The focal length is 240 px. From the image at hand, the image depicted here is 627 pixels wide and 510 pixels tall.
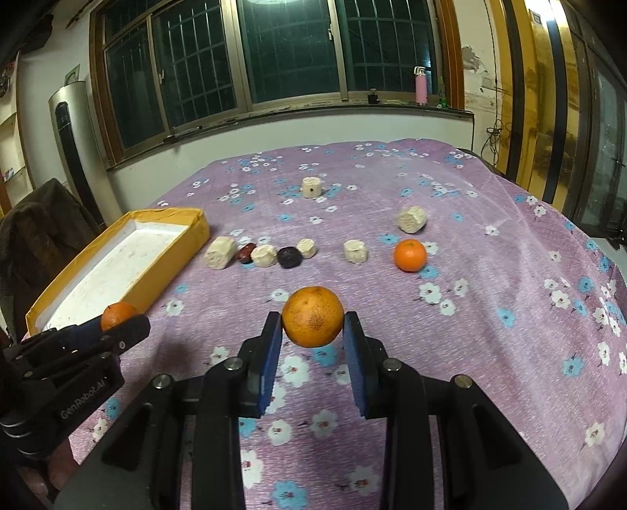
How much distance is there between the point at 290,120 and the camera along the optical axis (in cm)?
118.1

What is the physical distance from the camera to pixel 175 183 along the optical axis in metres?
1.48

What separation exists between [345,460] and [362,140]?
1372 millimetres

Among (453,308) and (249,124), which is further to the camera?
(249,124)

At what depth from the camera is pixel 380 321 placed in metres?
0.19

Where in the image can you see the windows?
(290, 51)

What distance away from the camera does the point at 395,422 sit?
49mm

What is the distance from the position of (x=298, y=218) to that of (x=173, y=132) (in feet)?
5.36

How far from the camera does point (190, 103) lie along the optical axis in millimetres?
1316

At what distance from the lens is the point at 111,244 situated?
1.103 ft

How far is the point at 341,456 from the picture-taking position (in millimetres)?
108

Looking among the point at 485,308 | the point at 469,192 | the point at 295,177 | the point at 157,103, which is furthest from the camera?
the point at 157,103

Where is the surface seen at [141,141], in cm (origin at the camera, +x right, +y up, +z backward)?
(-135.0, 93.2, -139.9)

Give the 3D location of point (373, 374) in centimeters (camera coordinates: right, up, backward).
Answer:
(2.0, -3.7, -6.9)

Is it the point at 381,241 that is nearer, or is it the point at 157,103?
the point at 381,241

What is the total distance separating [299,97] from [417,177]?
1.16 meters

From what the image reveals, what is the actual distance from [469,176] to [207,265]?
514 mm

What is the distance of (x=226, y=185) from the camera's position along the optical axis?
511mm
